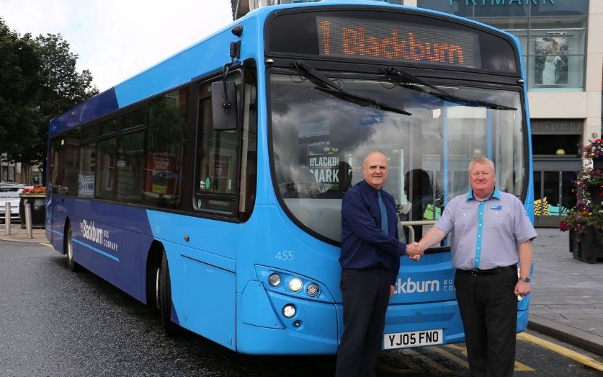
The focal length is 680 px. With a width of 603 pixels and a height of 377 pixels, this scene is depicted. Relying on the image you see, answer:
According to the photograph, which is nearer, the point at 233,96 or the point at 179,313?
the point at 233,96

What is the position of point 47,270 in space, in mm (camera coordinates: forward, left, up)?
(11696, 4396, -1424)

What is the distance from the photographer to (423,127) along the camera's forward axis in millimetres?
4862

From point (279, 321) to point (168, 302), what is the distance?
7.01 ft

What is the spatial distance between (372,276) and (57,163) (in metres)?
9.31

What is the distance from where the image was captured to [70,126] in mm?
11052

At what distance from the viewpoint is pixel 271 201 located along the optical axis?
4422 millimetres

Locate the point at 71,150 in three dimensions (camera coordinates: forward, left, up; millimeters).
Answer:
(10852, 3686, 612)

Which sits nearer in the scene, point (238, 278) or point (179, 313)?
point (238, 278)

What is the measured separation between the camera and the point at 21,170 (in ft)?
257

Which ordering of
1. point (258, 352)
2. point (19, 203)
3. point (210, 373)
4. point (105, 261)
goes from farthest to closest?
point (19, 203), point (105, 261), point (210, 373), point (258, 352)

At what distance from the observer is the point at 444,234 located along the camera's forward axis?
14.8ft

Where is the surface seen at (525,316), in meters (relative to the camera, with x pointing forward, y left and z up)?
(5.15, -1.69, -0.96)

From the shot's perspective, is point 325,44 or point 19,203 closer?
point 325,44

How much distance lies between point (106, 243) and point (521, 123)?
17.5 feet

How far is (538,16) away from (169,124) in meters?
21.0

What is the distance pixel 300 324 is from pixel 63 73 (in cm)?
4842

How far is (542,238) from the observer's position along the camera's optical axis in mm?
19371

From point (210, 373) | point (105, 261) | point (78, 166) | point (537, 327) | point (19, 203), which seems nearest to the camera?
point (210, 373)

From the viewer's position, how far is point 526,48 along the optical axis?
2427cm

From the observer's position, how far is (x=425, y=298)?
4733 millimetres

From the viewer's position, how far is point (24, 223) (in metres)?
22.1

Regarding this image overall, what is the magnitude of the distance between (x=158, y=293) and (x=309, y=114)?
9.82 ft
